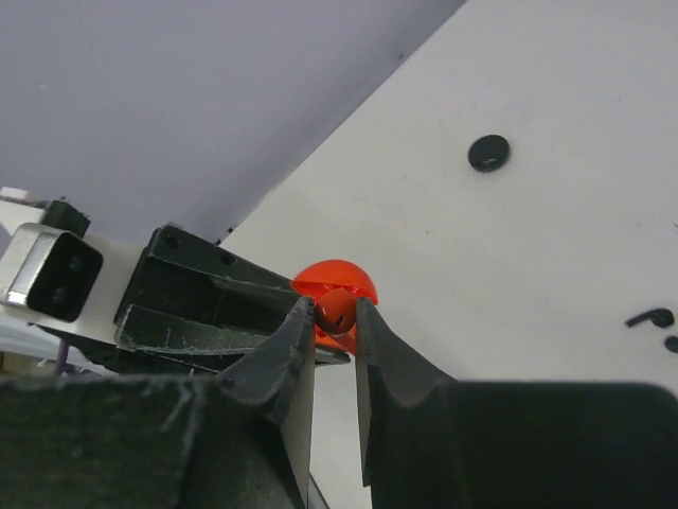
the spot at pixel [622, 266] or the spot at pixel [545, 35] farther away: spot at pixel [545, 35]
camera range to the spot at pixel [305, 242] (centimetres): 59
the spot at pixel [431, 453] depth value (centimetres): 4
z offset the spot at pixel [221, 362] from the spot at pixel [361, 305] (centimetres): 11
